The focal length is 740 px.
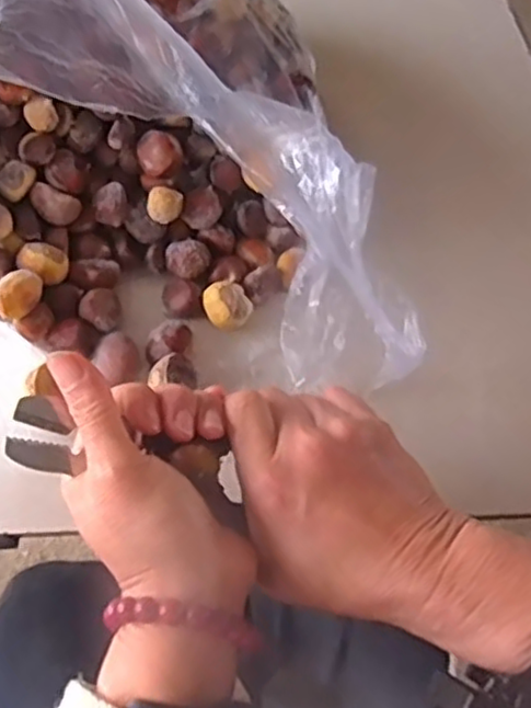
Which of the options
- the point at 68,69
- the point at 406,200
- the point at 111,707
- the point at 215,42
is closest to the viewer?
the point at 111,707

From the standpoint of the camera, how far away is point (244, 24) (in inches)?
17.69

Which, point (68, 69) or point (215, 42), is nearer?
point (68, 69)

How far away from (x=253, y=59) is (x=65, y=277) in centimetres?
17.5

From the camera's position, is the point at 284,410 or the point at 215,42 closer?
the point at 284,410

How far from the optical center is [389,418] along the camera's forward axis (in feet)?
1.460

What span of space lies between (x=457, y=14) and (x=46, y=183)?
0.403m

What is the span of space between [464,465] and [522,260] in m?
0.159

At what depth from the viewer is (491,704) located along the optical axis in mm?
331

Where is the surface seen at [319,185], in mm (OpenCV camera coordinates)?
(25, -80, 346)

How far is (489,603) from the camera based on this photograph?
0.317 m

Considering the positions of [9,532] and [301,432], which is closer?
[301,432]

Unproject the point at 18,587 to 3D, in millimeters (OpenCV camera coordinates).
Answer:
(-163, 151, 488)

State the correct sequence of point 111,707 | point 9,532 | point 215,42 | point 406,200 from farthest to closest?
point 406,200 > point 215,42 > point 9,532 > point 111,707

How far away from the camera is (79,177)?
435 millimetres

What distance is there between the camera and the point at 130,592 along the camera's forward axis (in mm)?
310

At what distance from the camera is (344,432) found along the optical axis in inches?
13.33

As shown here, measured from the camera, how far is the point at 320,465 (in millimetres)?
326

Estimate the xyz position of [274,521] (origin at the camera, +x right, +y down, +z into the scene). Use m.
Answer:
(0.002, 0.069, 0.325)

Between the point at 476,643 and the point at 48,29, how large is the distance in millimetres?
324

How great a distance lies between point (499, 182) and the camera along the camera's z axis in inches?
20.98

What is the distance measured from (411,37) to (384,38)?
2.2cm

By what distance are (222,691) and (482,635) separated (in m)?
0.106
